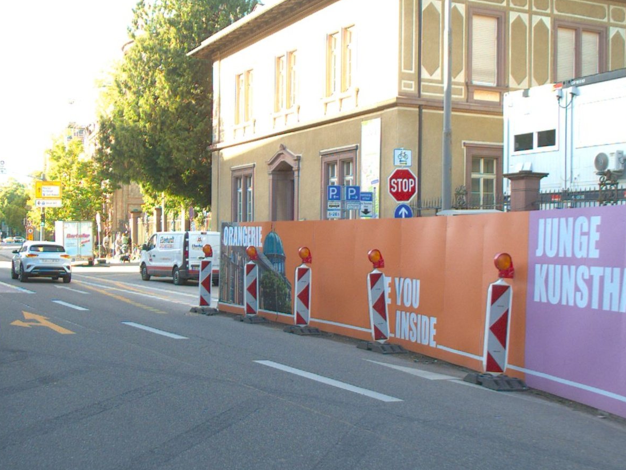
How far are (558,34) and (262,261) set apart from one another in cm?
1715

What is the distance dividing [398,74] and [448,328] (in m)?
16.1

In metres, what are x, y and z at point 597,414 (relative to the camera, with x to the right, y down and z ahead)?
(2.74, 1.65, 8.48)

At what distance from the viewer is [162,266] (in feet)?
109

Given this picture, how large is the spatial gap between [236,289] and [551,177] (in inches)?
384

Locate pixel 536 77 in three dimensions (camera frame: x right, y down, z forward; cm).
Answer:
(758, -510, 2978)

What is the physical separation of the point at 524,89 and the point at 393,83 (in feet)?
16.6

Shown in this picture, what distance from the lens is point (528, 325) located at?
404 inches

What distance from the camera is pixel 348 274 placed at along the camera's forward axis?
15.2 m

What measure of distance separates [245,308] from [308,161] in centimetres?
1529

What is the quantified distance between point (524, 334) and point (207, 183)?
3492 cm

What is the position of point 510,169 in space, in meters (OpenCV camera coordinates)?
(5.66, -1.80, 25.04)

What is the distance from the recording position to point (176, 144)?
4204cm

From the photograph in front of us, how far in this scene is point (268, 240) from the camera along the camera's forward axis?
17.7m

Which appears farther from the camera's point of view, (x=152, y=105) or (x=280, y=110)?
(x=152, y=105)

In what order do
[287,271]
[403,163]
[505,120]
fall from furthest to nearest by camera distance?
[505,120] > [403,163] > [287,271]

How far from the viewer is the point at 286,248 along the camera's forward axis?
56.1 feet

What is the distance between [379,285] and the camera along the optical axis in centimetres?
1369

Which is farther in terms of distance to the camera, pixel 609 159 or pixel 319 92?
pixel 319 92

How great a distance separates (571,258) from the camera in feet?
31.0

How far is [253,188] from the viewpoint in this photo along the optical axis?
37.2m

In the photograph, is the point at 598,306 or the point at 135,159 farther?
the point at 135,159

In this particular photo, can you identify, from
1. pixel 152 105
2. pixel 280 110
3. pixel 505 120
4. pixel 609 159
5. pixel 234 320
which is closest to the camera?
pixel 234 320
